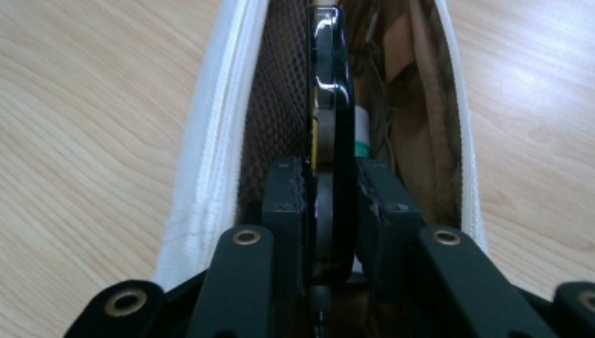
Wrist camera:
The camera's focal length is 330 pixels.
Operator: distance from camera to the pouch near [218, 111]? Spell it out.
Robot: Four inches.
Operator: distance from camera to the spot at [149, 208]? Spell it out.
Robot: Eight inches.
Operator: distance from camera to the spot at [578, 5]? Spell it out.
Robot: Eleven inches.
